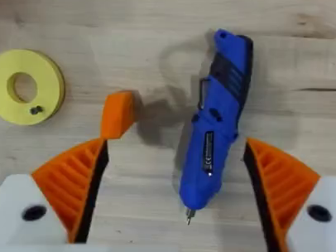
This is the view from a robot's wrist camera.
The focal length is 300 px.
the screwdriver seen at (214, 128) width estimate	51 mm
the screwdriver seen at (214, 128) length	200 mm
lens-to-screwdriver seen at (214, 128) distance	332 mm
